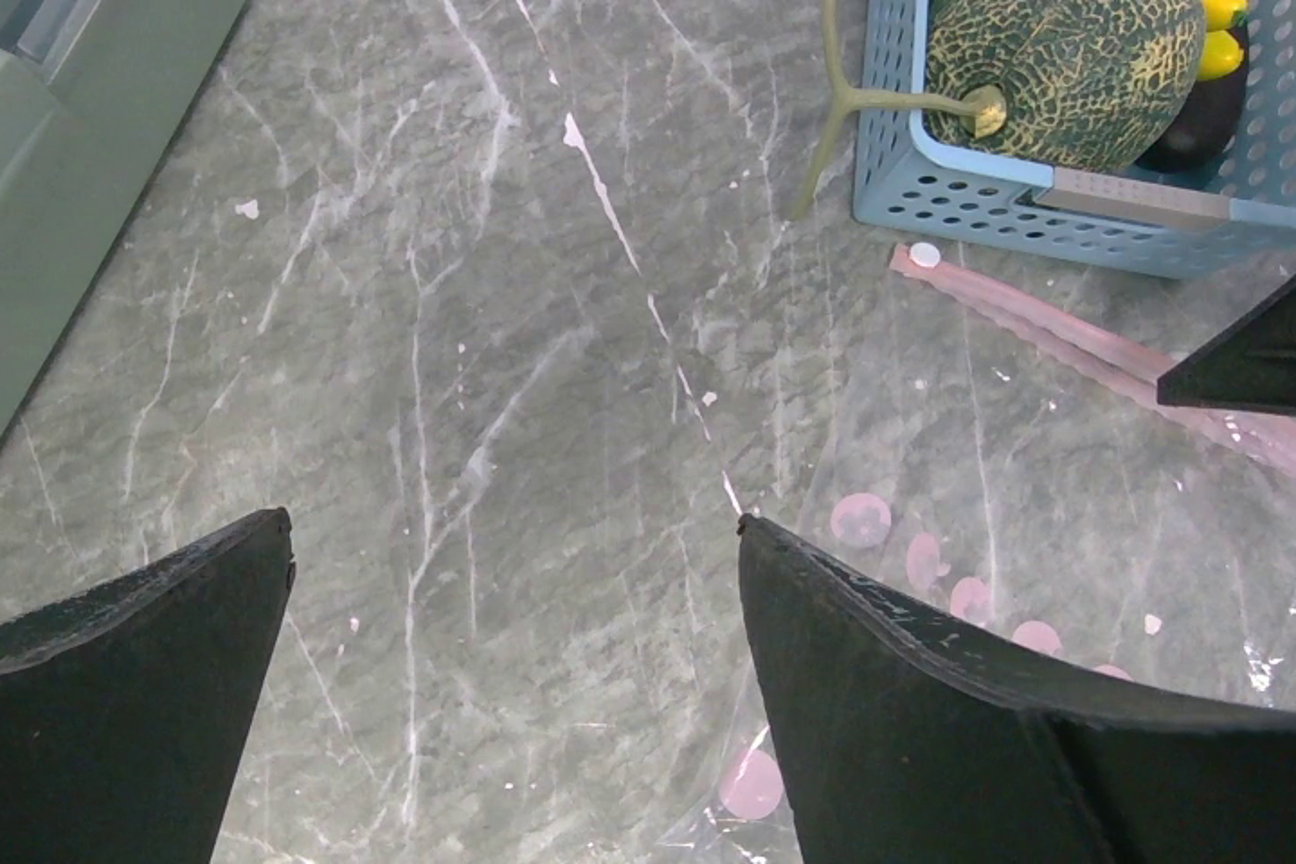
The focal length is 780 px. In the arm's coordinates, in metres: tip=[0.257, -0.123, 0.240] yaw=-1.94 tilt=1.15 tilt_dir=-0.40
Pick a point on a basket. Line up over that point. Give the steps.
Basket: pixel (1147, 224)
Going straight down, the gripper lands at: (501, 598)
Error right in the picture ≈ 0.289 m
Error up in the picture ≈ 0.164 m
Picture right, in the arm's axes = (cos(yaw), sin(yaw)) = (cos(-1.94), sin(-1.94)) = (-0.361, -0.933)
Picture up, in the arm's axes = (-sin(yaw), cos(yaw)) = (0.933, -0.361)
Move = error right * picture right + error up * picture up = 0.289 * (-0.361, -0.933) + 0.164 * (0.933, -0.361) = (0.049, -0.329) m
Target = tip + move = (0.257, -0.123) + (0.049, -0.329) = (0.306, -0.452) m
Length of the move = sqrt(0.049^2 + (-0.329)^2) = 0.333 m
Lined up before moving (within 0.02 m)? 0.333 >= 0.02, so no
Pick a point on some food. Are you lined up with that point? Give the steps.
Food: pixel (1088, 62)
Going straight down, the gripper lands at: (501, 598)
Error right in the picture ≈ 0.234 m
Error up in the picture ≈ 0.211 m
Picture right, in the arm's axes = (cos(yaw), sin(yaw)) = (cos(-1.94), sin(-1.94)) = (-0.361, -0.933)
Picture up, in the arm's axes = (-sin(yaw), cos(yaw)) = (0.933, -0.361)
Move = error right * picture right + error up * picture up = 0.234 * (-0.361, -0.933) + 0.211 * (0.933, -0.361) = (0.112, -0.294) m
Target = tip + move = (0.257, -0.123) + (0.112, -0.294) = (0.369, -0.417) m
Length of the move = sqrt(0.112^2 + (-0.294)^2) = 0.315 m
Lined up (within 0.02 m)? 0.315 >= 0.02, so no
